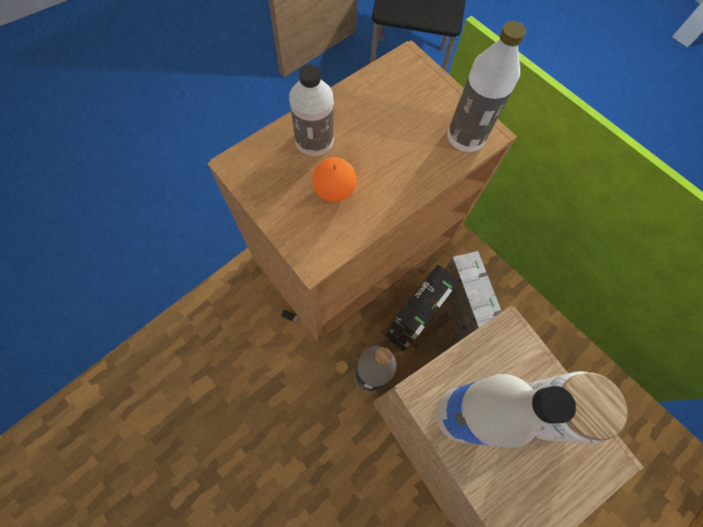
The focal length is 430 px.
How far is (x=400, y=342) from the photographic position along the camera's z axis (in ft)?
3.351

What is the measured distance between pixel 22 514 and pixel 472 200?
1.175 meters

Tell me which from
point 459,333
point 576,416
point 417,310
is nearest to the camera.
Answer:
point 576,416

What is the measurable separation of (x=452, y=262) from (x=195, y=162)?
1760mm

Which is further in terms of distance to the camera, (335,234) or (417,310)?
(417,310)

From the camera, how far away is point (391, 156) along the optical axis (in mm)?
746

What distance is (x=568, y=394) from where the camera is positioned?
367 mm

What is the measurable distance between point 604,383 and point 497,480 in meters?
0.208

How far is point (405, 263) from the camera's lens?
113.0 centimetres

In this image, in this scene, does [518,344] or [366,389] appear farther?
[366,389]

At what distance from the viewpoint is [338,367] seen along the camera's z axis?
1013 mm

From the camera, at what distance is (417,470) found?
941mm

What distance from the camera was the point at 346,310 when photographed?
3.544 ft

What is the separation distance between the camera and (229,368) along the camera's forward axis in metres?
1.034

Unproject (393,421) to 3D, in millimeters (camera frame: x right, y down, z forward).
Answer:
(83, 315, 866)

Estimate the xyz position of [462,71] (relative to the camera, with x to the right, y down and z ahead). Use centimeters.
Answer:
(31.1, -53.8, 121.6)

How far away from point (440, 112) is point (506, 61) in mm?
201
